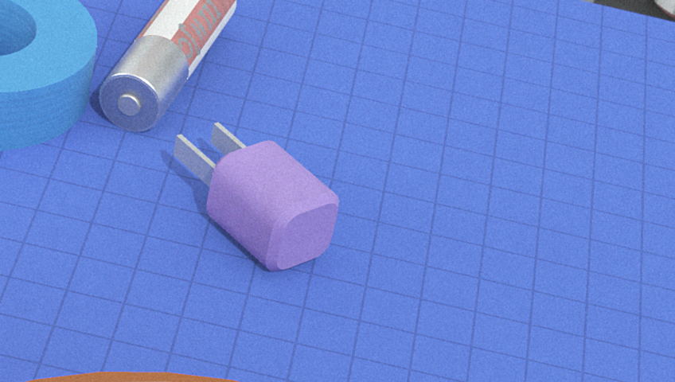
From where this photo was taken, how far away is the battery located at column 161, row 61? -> 0.619 meters
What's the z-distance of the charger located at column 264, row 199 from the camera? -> 0.572 meters
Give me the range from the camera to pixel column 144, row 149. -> 0.614 meters
